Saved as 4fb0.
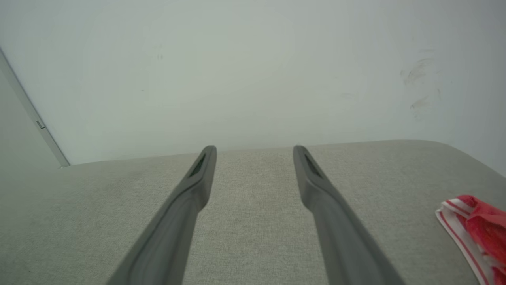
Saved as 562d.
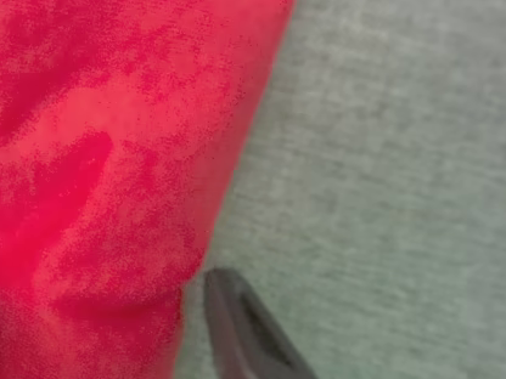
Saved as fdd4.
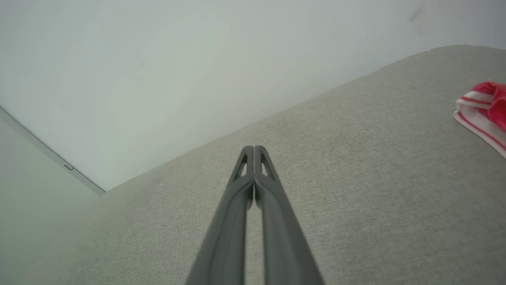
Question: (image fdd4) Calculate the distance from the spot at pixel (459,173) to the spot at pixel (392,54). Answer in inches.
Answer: 19.8 inches or so.

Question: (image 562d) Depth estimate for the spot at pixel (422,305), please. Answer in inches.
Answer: Roughly 4.6 inches.

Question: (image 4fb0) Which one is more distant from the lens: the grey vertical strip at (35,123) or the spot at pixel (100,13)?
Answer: I'd go with the grey vertical strip at (35,123).

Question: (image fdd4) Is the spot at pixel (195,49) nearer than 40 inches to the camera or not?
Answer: yes

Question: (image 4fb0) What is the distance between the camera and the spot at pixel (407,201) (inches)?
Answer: Estimated at 10.2 inches.

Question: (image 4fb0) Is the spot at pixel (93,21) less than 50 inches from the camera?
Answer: yes

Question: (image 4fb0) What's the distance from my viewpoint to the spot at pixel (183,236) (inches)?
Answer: Somewhere near 2.6 inches.

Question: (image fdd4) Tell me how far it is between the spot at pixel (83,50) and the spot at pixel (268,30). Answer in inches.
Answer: Roughly 22.9 inches.

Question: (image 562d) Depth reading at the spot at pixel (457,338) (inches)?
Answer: About 4.6 inches from the camera.

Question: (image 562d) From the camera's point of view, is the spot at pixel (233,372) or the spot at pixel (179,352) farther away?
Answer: The spot at pixel (179,352).

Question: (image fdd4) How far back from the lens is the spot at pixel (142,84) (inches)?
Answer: Depth: 25.0 inches.

